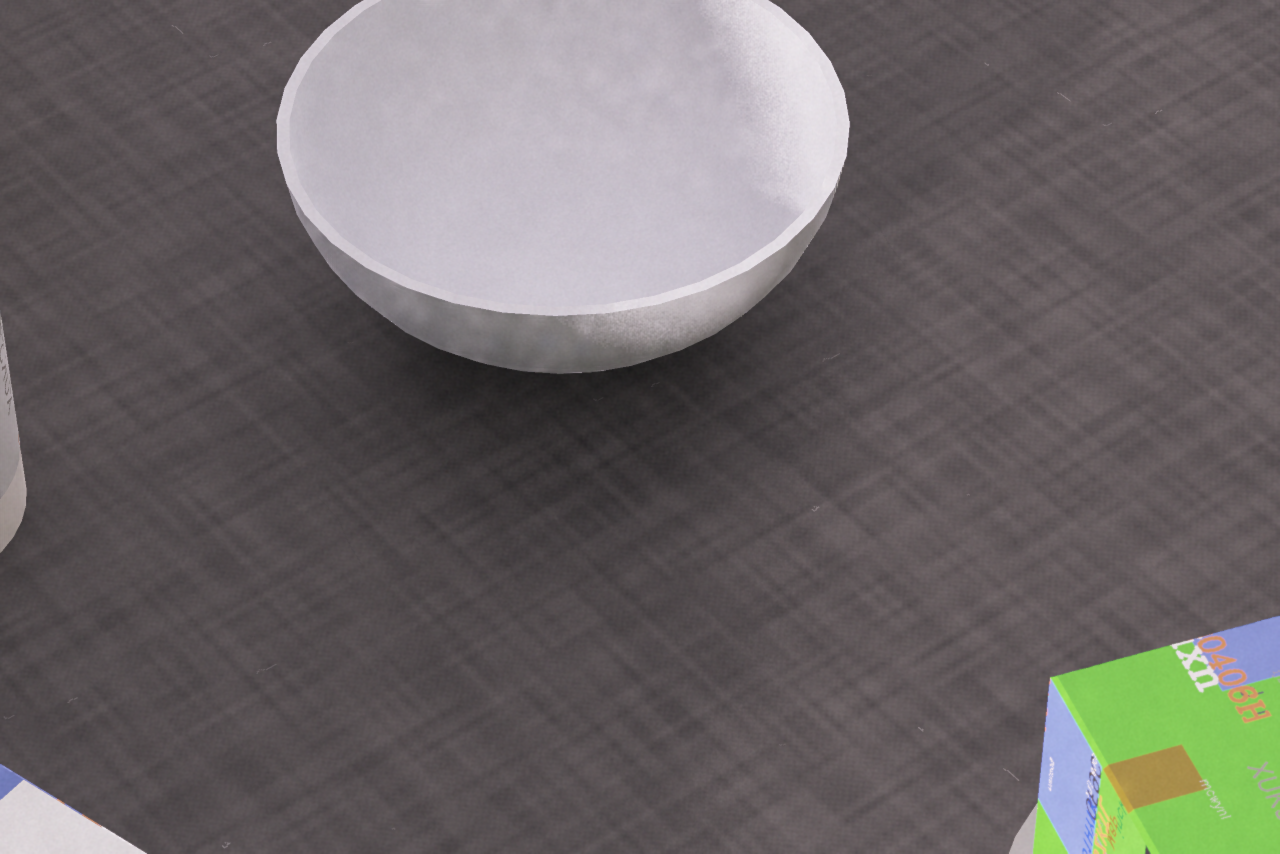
### What's the camera depth reading for point x=753, y=181?
101.7cm

### I'd like the distance from the camera to point x=667, y=101.
103.6cm

### How far is the bowl near x=563, y=169 from where the picture was taken?
103.6cm

### Determine the distance from point x=644, y=1 to the bowl near x=563, y=169.
4.6cm

### How far is point x=616, y=163 from me, looking through this camera?
103.7cm

### What is the depth value of point x=321, y=122?
100.5cm

### Depth reading at point x=654, y=188?
103.1cm

### Find the distance between point x=538, y=371 and the camera.
96.8cm

